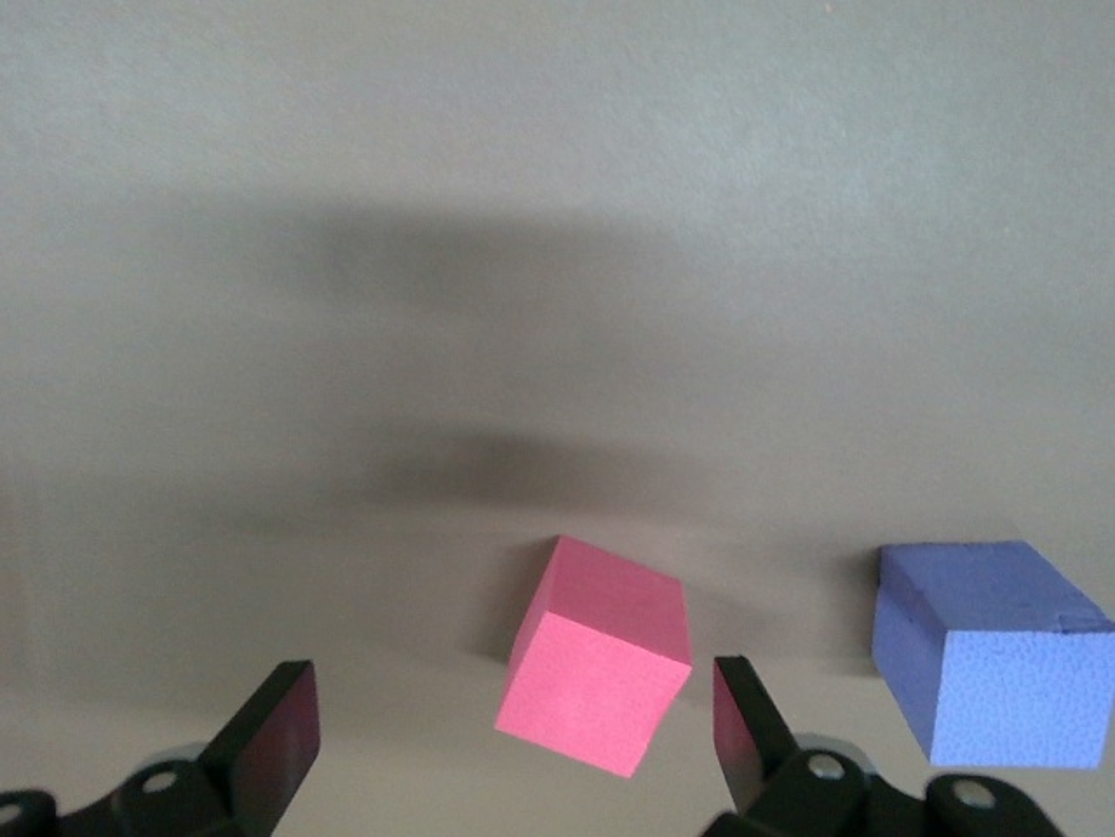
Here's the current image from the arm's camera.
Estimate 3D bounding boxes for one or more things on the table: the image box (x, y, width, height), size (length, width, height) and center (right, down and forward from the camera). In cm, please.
- pink cube: [497, 537, 195, 241]; [6.4, 6.2, 5.5]; [1.4, 9.4, 28.0] cm

